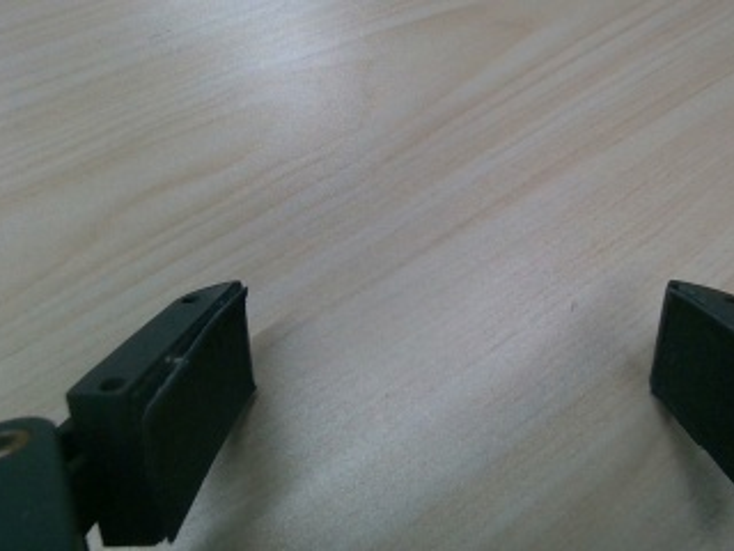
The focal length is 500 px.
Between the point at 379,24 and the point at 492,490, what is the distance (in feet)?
0.46

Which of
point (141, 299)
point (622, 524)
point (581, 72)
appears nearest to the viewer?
point (622, 524)

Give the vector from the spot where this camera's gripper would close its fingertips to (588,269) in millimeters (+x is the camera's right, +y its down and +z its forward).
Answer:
(35, -9, 3)

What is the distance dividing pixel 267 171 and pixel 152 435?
3.31 inches

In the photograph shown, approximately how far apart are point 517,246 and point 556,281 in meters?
0.01

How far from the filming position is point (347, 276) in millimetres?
118

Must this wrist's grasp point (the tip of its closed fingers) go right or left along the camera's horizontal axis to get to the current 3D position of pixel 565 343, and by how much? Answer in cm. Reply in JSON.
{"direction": "right", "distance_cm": 2.6}

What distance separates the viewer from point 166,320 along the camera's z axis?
78mm

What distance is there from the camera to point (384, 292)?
0.12m

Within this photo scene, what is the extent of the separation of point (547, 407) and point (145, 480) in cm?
7.6

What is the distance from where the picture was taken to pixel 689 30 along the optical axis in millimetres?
151

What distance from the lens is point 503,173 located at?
0.13 m

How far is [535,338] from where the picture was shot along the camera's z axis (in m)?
0.11

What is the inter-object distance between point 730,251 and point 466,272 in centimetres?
6.5

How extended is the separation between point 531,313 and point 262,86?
100mm

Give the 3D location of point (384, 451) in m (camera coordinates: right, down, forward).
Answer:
(0.004, 0.035, 0.100)

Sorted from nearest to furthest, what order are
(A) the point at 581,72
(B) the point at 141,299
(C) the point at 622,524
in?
1. (C) the point at 622,524
2. (B) the point at 141,299
3. (A) the point at 581,72

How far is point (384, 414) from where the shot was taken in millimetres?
103

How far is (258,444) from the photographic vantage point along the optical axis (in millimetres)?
102

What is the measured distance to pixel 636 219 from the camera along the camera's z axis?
0.393ft

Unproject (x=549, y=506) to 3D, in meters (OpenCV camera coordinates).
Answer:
(0.035, 0.045, 0.094)

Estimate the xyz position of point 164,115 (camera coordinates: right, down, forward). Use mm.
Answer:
(-56, -44, 143)

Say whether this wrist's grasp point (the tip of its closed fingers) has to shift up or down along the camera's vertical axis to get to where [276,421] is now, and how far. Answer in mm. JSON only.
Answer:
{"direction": "down", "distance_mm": 22}

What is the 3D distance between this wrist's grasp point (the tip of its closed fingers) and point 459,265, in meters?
0.01

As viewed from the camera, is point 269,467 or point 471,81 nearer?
point 269,467

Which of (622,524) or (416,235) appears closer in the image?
(622,524)
